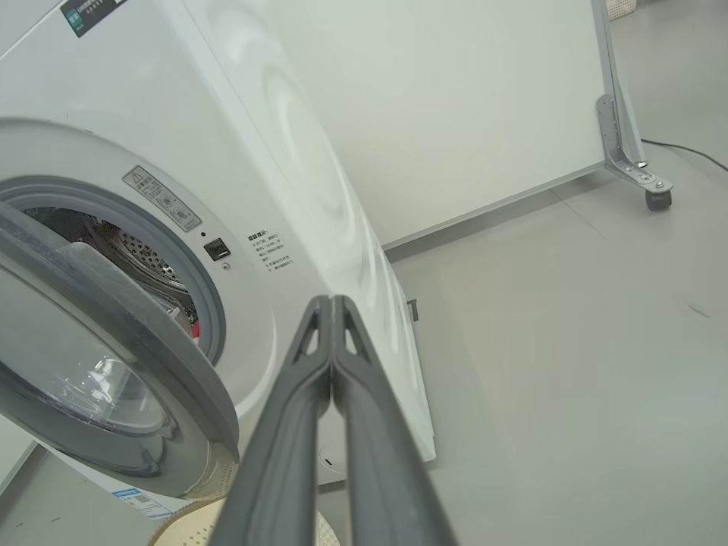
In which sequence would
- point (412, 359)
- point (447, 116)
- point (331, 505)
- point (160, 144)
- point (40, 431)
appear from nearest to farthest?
point (160, 144) → point (40, 431) → point (331, 505) → point (412, 359) → point (447, 116)

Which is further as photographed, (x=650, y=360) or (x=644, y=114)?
(x=644, y=114)

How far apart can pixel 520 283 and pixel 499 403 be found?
0.327 metres

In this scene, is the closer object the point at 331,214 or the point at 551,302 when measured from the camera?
the point at 331,214

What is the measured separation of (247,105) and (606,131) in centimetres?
94.7

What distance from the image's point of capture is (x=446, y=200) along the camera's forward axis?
104.5 centimetres

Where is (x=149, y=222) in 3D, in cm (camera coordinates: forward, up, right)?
(37.0, 5.3, -22.0)

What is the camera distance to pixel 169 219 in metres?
0.370

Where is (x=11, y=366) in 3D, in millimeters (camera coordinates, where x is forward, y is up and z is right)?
(450, -127, -482)

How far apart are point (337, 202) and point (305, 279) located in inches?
9.30

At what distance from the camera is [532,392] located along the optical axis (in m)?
0.649

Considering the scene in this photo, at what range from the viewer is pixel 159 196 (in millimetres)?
356

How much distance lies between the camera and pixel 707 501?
0.443 meters

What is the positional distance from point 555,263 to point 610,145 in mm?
345

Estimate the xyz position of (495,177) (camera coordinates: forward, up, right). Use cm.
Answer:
(102.4, 24.0, 32.9)

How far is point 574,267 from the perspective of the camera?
2.854 ft

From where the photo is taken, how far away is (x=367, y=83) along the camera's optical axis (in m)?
0.880

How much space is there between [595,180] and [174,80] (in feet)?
3.765

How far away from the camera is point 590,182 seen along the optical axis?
1126 mm

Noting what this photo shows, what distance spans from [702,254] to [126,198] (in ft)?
3.123

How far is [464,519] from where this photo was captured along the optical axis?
0.515 meters

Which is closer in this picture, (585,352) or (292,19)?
(585,352)

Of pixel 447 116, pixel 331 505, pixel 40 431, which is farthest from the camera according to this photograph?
pixel 447 116
